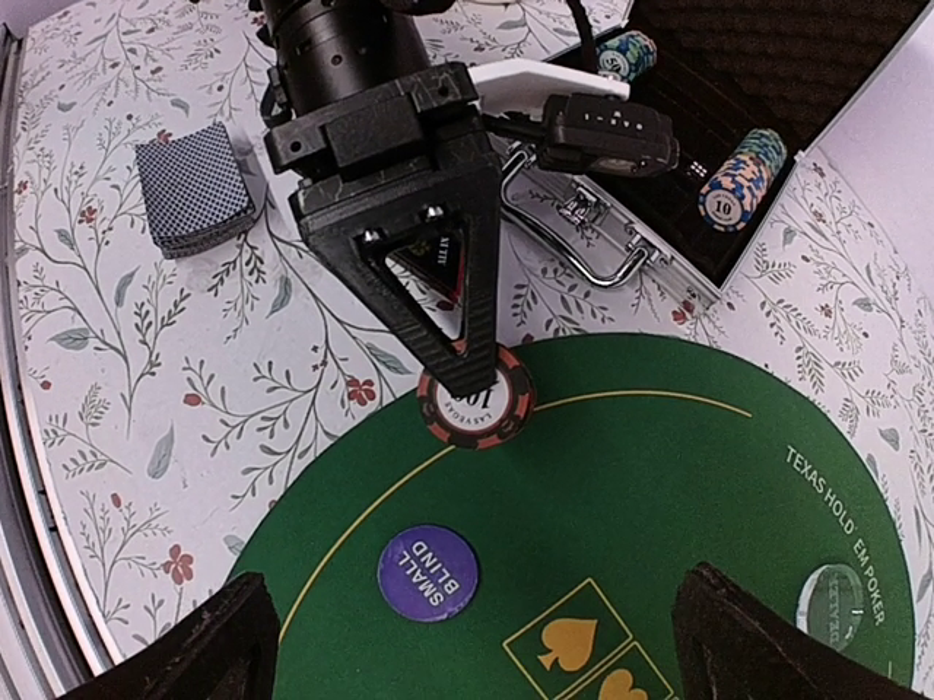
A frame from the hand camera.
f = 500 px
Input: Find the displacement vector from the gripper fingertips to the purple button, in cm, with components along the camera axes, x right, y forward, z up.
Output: (-2.0, 12.1, -5.4)
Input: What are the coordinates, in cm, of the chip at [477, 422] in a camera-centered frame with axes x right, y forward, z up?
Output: (0.3, 17.5, -2.7)
